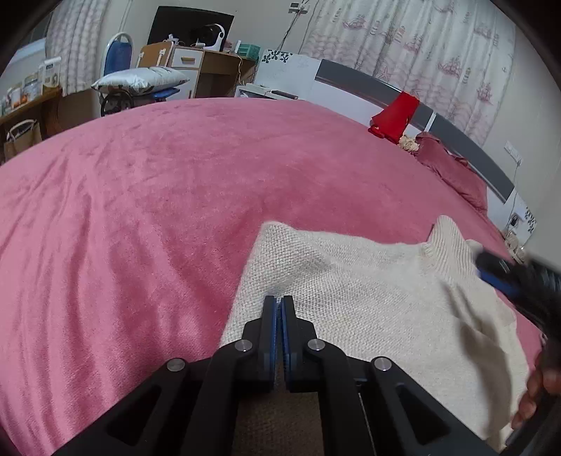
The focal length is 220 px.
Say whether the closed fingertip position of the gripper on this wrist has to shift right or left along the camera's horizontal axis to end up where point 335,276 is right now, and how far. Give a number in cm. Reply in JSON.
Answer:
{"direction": "right", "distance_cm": 4.2}

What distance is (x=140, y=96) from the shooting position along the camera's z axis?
0.640 metres

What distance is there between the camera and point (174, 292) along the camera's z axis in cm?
11.4

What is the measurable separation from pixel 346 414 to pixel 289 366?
28mm

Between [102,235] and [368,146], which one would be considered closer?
[102,235]

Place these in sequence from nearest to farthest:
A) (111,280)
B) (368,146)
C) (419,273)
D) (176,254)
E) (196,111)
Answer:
1. (111,280)
2. (176,254)
3. (419,273)
4. (196,111)
5. (368,146)

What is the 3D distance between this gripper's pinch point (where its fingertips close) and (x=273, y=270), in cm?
1.9

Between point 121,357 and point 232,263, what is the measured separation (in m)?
0.093

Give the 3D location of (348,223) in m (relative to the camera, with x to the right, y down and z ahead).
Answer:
(0.077, -0.023, 0.223)

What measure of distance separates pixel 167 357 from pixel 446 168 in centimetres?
167.3

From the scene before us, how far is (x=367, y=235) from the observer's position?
21.9cm

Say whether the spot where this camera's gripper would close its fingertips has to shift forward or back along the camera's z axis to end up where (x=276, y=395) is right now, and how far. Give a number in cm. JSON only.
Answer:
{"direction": "back", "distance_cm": 4.6}

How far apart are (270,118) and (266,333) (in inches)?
22.18

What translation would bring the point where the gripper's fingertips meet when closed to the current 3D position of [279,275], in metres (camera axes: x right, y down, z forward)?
(0.002, -0.017, 0.000)

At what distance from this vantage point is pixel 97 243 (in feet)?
0.382

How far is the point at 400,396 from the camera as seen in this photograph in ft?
0.160

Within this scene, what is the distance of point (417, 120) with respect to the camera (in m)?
1.160

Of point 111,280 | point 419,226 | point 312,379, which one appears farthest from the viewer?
point 419,226

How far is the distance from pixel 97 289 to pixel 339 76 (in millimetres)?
1866

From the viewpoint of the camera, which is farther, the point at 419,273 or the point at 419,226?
the point at 419,226

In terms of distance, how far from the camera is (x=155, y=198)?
0.164 meters

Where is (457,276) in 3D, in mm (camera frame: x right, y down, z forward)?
(234, 40, 205)

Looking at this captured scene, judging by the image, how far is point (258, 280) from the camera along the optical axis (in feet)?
0.414

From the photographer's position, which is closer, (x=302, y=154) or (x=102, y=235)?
(x=102, y=235)

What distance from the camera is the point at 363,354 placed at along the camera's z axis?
0.363 ft

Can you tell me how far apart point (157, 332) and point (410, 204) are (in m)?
0.430

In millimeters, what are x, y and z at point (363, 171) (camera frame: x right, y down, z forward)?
(175, -147, 391)
